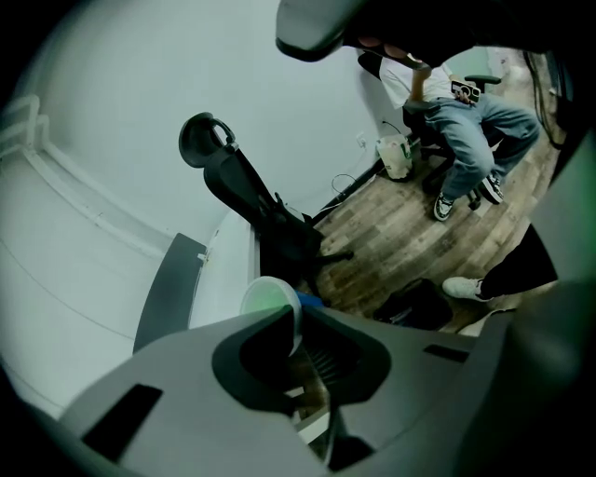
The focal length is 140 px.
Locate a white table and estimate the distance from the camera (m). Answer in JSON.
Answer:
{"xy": [220, 279], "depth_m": 0.519}

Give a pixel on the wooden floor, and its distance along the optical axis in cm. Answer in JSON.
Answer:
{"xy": [400, 233], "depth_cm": 85.1}

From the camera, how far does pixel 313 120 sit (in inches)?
32.45

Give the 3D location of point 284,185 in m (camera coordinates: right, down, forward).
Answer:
(-0.107, -0.420, 1.094)

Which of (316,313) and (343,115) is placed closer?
(316,313)

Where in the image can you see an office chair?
[252,200]

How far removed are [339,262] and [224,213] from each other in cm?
98.9

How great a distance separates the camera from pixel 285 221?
72.8cm

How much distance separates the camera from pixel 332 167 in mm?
1092

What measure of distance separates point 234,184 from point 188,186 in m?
0.722

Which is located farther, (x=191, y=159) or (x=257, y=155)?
(x=257, y=155)

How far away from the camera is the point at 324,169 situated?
1.084 metres

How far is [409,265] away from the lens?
732 mm

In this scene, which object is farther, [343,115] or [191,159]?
[343,115]

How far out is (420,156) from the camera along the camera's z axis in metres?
0.937

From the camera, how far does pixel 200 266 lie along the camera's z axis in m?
0.839

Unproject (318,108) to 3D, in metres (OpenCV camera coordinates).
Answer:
(0.148, -0.904, 0.775)

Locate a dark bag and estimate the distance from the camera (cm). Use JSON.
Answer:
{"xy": [411, 302], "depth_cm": 45.7}

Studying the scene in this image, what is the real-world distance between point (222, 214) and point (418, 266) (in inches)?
55.90

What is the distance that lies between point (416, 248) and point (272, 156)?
3.791 feet

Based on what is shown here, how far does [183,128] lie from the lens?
0.293m

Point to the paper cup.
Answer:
(267,300)

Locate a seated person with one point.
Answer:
[456, 130]
